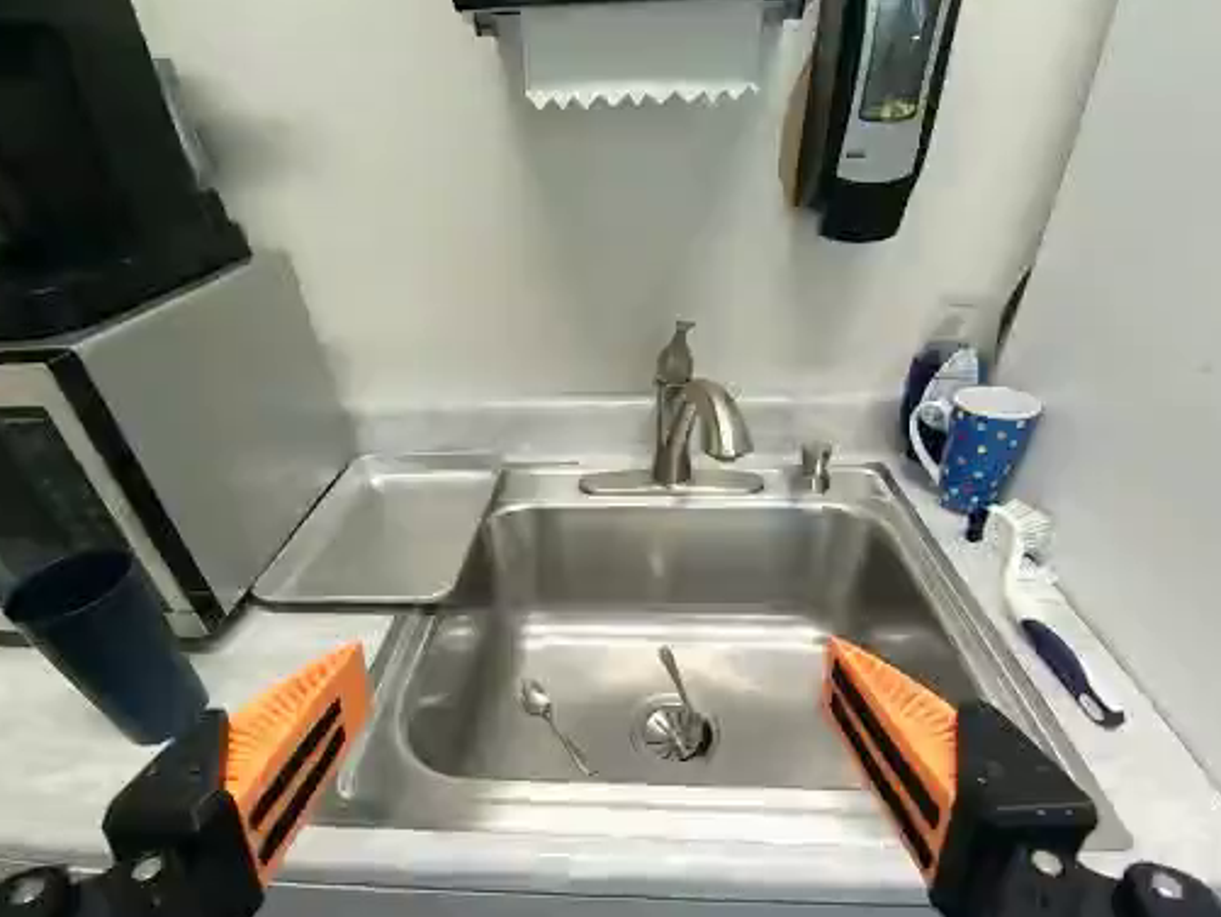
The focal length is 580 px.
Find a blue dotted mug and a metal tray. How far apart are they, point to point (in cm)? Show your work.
Blue dotted mug: pixel (988, 419), depth ≈ 65.1 cm
Metal tray: pixel (387, 541), depth ≈ 74.1 cm
Difference across the image ≈ 72.4 cm
Depth difference = 74.1 - 65.1 = 9.0 cm
Distance = √(difference across the image² + depth difference²) = √(72.4² + 9.0²) = 73.0 cm
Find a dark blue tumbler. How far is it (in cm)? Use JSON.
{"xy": [108, 650], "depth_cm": 44.8}
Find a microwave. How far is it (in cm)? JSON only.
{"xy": [176, 431], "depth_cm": 53.0}
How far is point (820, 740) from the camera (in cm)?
70.9
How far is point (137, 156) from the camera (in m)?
0.52
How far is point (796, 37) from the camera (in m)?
0.61
